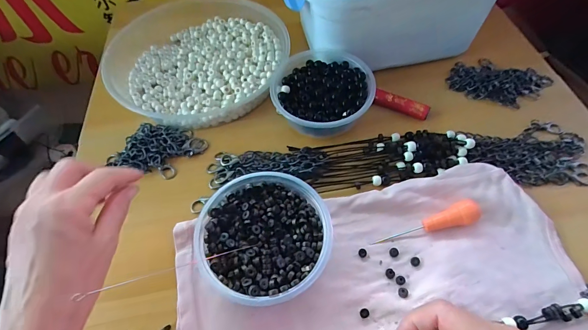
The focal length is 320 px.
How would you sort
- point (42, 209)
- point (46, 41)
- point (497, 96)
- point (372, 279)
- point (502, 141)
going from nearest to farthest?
point (42, 209) < point (372, 279) < point (502, 141) < point (497, 96) < point (46, 41)

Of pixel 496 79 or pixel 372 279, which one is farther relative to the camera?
pixel 496 79

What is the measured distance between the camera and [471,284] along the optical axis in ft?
0.902

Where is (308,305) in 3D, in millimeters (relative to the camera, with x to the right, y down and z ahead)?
(12, 117, 267)

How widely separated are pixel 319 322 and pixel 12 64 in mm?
719

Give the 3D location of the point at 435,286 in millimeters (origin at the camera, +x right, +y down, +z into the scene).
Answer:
(121, 103, 274)

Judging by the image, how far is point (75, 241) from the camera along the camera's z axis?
21.5 cm

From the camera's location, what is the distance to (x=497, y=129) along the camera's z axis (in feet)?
1.188

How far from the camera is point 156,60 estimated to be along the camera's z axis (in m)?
0.437

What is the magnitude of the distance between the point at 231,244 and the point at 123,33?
33.4 centimetres

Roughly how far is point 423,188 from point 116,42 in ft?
1.359

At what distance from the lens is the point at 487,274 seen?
0.913 feet

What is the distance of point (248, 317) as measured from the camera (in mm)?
270

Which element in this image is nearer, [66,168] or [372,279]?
[66,168]

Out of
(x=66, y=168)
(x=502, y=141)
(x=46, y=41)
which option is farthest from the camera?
(x=46, y=41)

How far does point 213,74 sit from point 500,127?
34.3 cm

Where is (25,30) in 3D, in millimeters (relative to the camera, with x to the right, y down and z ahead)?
(-461, -231, 554)

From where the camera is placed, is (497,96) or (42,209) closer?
(42,209)

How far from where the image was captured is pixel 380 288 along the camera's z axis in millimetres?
278

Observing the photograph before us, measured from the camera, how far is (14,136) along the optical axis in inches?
21.17

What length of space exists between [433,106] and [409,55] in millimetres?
70

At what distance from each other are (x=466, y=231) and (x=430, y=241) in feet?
0.114

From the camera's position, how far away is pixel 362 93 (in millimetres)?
348
